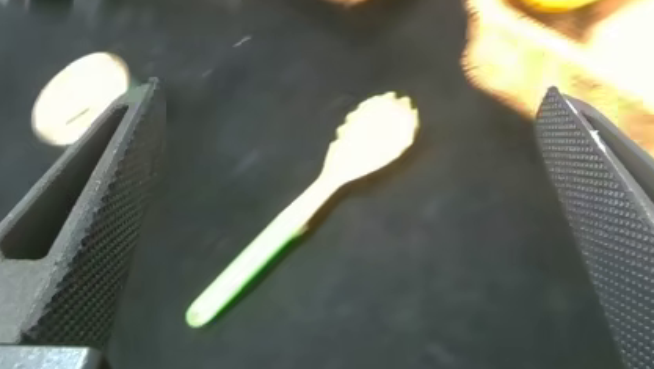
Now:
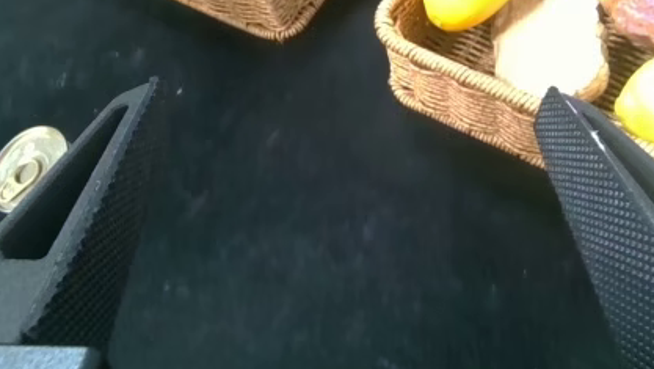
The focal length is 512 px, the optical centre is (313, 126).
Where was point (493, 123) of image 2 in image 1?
hidden
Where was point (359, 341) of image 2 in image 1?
[412, 321]
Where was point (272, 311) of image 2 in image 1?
[320, 278]
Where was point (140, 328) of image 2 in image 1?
[179, 277]
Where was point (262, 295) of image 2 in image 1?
[311, 260]
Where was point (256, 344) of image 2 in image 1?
[300, 309]
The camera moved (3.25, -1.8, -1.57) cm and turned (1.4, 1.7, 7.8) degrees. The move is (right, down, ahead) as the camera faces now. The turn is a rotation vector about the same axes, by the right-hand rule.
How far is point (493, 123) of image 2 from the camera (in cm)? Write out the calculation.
In image 1: hidden, so can't triangulate
Estimated depth ≈ 29.7 cm
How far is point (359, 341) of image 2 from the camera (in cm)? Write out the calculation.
In image 1: (412, 321)
Lens distortion: small
With the camera's turn undone = (412, 321) rotated by (-1.4, -1.7, -7.8) degrees = (424, 320)
Shift in x = 424 - 359 = 65 px
Pixels from centre = 424 - 313 = 111 px
Depth = (focal length * move right - pixels from centre * move ahead) / shift = (512 * 3.25 - 111 * (-1.57)) / 65 = (1664 - (-174.27)) / 65 = 1838.27 / 65 = 28.3 cm
